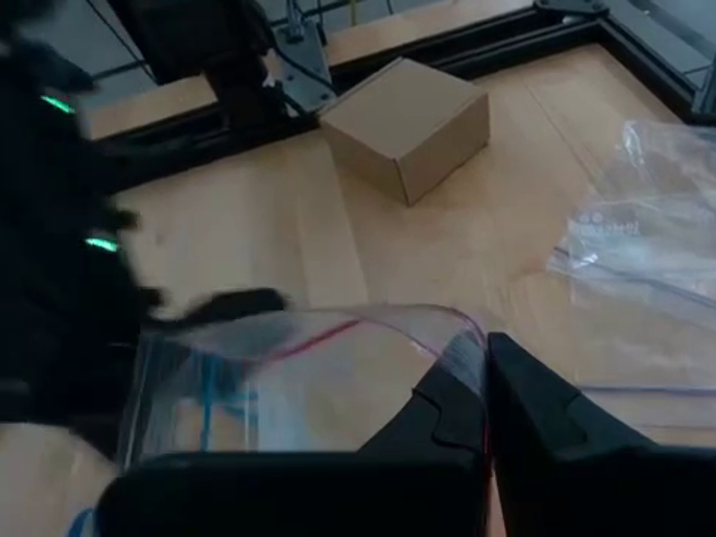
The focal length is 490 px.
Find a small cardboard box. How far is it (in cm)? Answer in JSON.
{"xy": [404, 127], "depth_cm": 38.8}
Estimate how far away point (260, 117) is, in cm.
47.5
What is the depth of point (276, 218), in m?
0.424
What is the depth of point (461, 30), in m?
0.535
